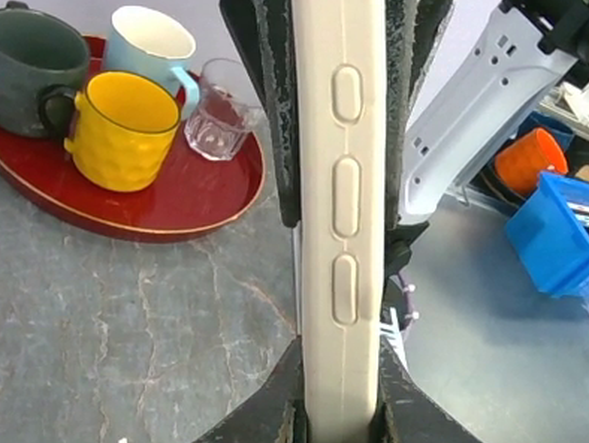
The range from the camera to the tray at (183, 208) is 63.1 cm.
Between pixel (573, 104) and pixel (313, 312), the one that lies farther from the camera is pixel (573, 104).
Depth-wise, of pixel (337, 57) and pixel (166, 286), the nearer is pixel (337, 57).
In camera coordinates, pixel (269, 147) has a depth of 78.5 cm.
